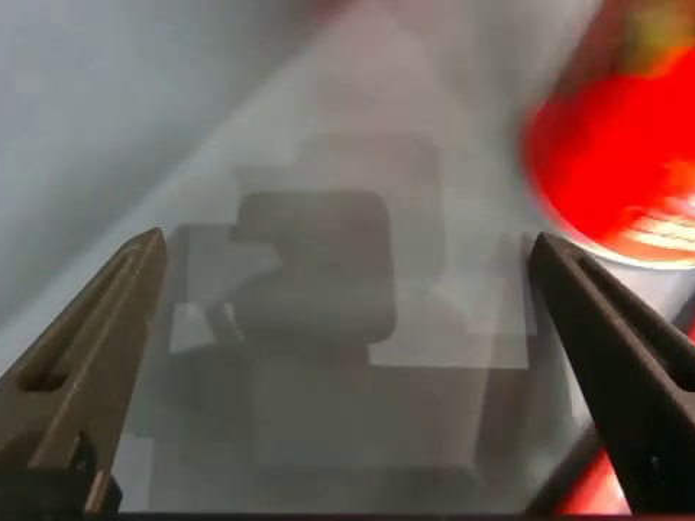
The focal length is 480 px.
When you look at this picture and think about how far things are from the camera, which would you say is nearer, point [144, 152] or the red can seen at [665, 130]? the red can seen at [665, 130]
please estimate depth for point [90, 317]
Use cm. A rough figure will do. 9 centimeters
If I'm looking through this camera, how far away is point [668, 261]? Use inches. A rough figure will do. 5 inches
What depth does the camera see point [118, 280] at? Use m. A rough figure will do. 0.10 meters
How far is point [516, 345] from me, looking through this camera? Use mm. 126 millimeters
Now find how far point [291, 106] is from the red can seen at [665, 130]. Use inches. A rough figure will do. 4 inches
